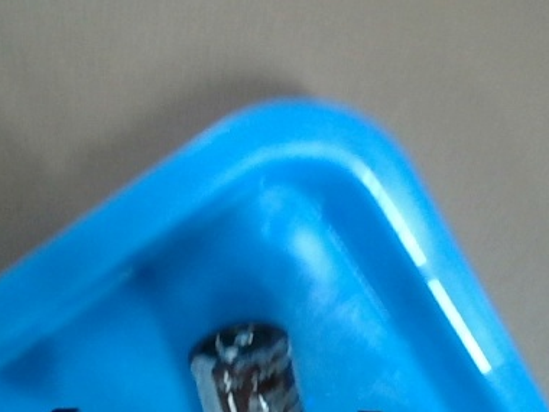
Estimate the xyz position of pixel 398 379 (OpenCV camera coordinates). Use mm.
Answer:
(43, 60, 192)

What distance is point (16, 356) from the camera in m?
0.16

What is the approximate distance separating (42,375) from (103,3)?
0.11 meters

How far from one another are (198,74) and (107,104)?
0.091ft

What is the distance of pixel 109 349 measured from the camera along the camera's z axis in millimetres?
170

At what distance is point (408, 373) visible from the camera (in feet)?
0.63

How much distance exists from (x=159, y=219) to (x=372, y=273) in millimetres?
74

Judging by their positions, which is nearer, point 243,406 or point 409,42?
point 243,406

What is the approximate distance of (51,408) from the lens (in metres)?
0.17

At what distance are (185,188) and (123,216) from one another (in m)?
0.02

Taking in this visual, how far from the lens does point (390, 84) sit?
0.576ft

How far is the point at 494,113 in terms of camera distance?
0.18m

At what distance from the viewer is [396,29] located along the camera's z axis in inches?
6.81

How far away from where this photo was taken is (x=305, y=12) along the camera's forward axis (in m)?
0.17

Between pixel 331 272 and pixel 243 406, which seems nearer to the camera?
pixel 243 406

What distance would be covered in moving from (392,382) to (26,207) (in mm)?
132

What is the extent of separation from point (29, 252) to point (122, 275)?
2.9 centimetres

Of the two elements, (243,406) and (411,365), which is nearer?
(243,406)

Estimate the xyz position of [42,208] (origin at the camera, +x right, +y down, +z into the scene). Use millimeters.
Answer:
(-69, 1, 163)

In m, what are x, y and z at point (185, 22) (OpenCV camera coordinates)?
(-0.025, -0.052, 0.162)

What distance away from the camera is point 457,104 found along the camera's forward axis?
18.1 cm
